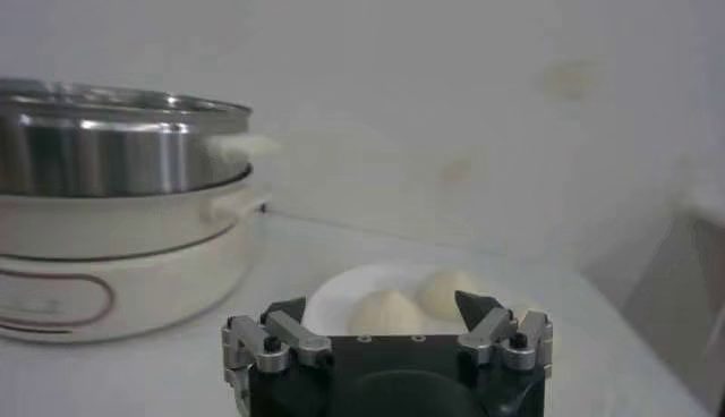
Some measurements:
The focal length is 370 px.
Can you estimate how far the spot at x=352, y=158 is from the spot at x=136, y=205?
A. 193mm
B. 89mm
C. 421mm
C. 421mm

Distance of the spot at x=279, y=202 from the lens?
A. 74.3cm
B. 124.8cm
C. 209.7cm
A. 74.3cm

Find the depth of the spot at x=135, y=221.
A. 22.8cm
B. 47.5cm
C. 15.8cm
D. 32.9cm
D. 32.9cm

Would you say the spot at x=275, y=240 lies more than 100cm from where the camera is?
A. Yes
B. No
B. No

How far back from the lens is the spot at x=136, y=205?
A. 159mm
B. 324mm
B. 324mm

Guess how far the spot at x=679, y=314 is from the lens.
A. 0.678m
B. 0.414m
A. 0.678m

